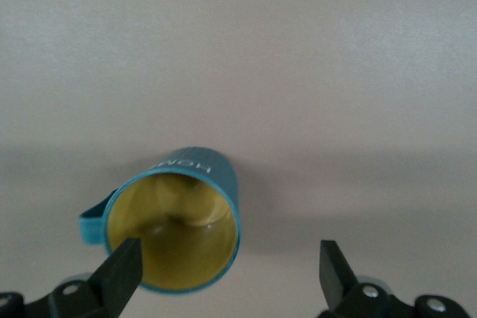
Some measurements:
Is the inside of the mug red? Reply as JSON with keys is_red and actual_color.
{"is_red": false, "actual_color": "yellow"}
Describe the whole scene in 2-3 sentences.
A mug, blue outside and yellow inside, lies on its side on a plain light-coloured surface with its open end facing the camera. Two black gripper fingers come in from the bottom edge, the left one overlapping the mug's rim. Soft shadows fall across the surface and nothing else is on it.
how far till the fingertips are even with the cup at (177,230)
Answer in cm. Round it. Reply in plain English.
The forward offset of the cup at (177,230) from the gripper's fingertips along the approach axis is 10 centimetres.
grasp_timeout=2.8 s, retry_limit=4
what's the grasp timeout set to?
The grasp timeout is set to 2.8 s.
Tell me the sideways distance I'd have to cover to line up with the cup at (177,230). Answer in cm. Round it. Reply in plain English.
I need to move sideways to line up with the cup at (177,230), and the move is 5 centimetres left.
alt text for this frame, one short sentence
A blue mug with a yellow interior lies on a plain pale surface near two black gripper fingers.
